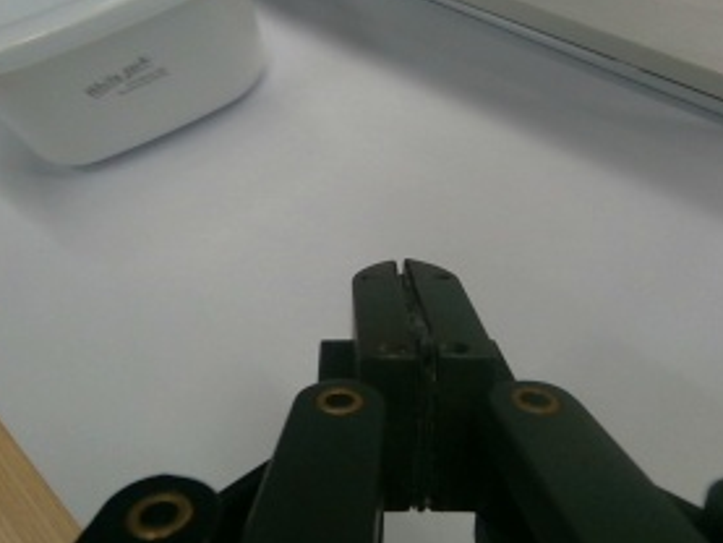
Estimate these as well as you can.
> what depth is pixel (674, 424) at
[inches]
6.2 inches
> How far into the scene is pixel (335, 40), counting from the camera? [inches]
10.1 inches
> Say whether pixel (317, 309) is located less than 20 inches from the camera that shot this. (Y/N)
Y
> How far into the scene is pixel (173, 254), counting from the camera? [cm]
21.0 centimeters
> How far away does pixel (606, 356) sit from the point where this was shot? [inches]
6.7 inches
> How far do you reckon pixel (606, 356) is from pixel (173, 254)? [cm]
15.2 centimeters
